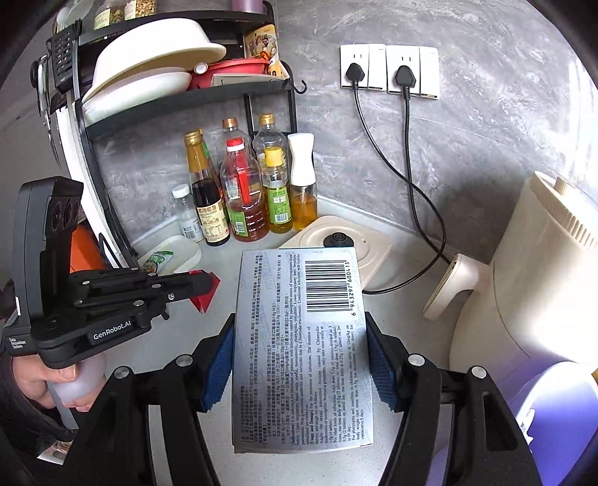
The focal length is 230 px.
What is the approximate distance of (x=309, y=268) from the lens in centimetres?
10.2

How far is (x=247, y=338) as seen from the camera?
0.287ft

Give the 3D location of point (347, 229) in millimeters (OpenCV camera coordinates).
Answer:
(97, -54, 458)

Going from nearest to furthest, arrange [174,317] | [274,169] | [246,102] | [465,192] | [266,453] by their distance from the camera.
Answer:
[266,453]
[465,192]
[174,317]
[274,169]
[246,102]

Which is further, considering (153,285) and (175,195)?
(175,195)

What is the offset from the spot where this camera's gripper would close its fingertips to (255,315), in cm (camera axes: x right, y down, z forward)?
(-1.9, -1.2, -3.7)

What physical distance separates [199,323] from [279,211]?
272mm

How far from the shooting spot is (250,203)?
0.440 metres

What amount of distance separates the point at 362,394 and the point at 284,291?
0.054 meters

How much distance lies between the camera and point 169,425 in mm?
39

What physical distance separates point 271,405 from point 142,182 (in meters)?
0.512

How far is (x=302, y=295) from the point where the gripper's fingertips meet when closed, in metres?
0.039

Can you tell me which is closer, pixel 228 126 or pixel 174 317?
pixel 174 317

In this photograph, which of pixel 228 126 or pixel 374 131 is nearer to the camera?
pixel 374 131

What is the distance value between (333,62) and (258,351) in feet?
1.517

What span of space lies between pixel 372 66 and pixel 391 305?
39.6cm

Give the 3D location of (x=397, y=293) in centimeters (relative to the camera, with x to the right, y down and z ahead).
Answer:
(16.4, 6.2, 35.8)

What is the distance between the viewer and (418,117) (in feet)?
0.923

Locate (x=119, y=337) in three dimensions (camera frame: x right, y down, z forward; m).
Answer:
(-0.085, 0.039, 0.079)

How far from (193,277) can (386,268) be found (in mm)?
345

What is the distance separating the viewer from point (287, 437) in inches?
2.61

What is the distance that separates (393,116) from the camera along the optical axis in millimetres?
310

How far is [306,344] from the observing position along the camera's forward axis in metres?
0.085

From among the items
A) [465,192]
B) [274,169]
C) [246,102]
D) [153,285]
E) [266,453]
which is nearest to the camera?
[266,453]

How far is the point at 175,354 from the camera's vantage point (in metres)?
0.289

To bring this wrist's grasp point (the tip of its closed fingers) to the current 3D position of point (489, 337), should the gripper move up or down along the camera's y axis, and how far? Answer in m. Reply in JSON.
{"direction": "down", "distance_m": 0.047}

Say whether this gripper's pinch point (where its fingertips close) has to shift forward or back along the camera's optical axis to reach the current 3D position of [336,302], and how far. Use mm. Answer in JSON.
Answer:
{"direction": "back", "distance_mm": 36}
